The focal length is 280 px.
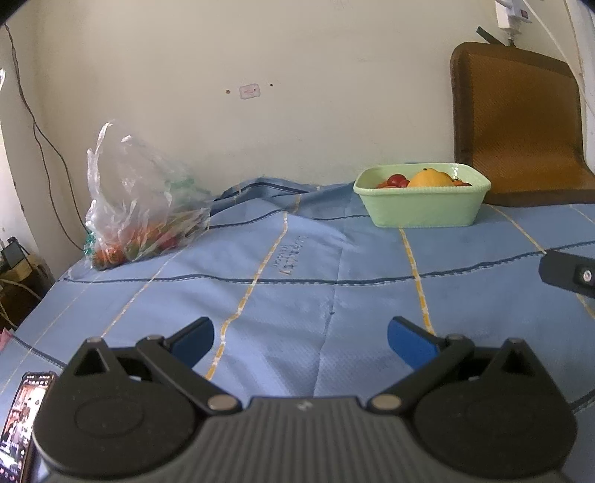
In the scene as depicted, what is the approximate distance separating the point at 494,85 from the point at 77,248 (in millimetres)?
1009

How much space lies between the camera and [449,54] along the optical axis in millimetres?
336

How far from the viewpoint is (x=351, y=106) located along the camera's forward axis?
1.365ft

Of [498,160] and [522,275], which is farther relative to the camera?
[498,160]

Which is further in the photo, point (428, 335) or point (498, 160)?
point (498, 160)

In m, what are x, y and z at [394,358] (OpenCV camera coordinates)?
(0.058, 0.068, 0.165)

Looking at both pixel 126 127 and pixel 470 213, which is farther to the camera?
pixel 126 127

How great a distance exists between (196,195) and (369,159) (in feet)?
1.02

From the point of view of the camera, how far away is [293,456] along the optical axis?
0.137 feet

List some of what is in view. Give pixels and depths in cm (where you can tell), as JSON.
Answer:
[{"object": "light green tub", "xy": [422, 212], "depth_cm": 30.0}, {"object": "brown woven mat", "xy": [517, 126], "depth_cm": 36.1}, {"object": "phone", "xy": [22, 420]}, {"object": "yellow-orange fruit", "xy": [429, 178], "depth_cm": 30.1}]

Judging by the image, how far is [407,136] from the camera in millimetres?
432

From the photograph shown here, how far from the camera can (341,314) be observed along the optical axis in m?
0.21

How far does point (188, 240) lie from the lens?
1.368 feet

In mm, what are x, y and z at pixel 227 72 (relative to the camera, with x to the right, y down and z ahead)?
(-135, -317, 394)

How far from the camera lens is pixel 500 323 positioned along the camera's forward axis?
16.2 cm

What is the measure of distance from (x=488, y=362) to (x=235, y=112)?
0.50 meters

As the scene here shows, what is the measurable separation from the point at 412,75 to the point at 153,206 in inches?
19.11

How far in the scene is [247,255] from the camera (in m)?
0.34
